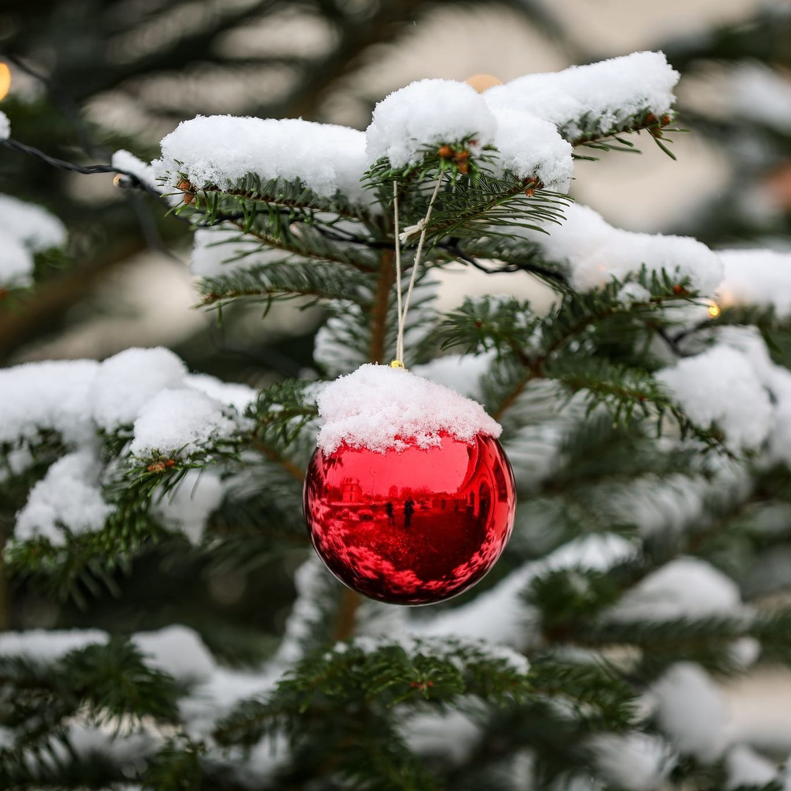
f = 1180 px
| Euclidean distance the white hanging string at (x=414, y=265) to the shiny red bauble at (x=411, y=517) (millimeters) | 97 |
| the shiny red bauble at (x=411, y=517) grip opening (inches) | 3.1 |
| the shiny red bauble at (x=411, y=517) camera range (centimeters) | 44.1 |
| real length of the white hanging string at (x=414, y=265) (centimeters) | 7.9 |
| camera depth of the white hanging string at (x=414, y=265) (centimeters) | 45.7 |
